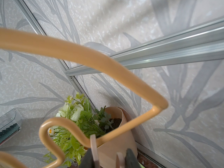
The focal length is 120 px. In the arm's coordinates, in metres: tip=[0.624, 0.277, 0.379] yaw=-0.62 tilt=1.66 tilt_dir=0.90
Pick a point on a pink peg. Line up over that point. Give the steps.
Pink peg: at (94, 152)
Where the gripper would land: (109, 152)
Error right in the picture ≈ -0.004 m
Error up in the picture ≈ -0.009 m
Picture right, in the arm's axes = (cos(yaw), sin(yaw)) = (cos(-0.62), sin(-0.62)) = (0.814, -0.581)
Picture up, in the arm's axes = (-sin(yaw), cos(yaw)) = (0.581, 0.814)
Move = error right · picture right + error up · picture up = -0.004 · (0.814, -0.581) + (-0.009) · (0.581, 0.814) = (-0.008, -0.005) m
Goal = tip + move = (0.624, 0.277) + (-0.008, -0.005) = (0.616, 0.272) m
Distance to move = √((-0.008)² + (-0.005)²) = 0.009 m
Lined up already (within 0.02 m)? 0.009 < 0.02, so yes
